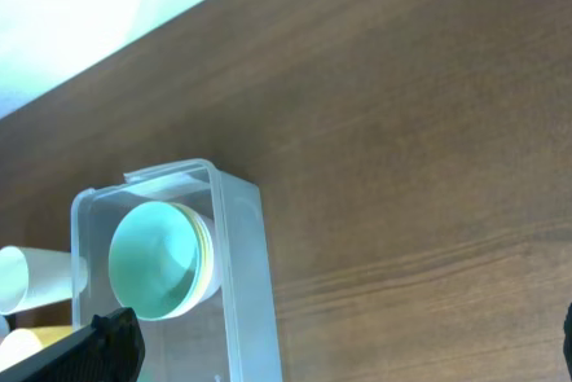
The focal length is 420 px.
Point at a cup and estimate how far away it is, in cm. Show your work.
Pixel: (29, 271)
Edges: (29, 249), (29, 308)
Span in pixels = 308 - 249 = 59 px
Physical span ≈ 7.1 cm
Distance from the camera = focal length · physical span / span in pixels = 420 · 7.1 / 59 = 50.5 cm
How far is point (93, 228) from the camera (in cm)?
45.1
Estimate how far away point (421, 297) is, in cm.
39.6
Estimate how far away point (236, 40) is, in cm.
52.6
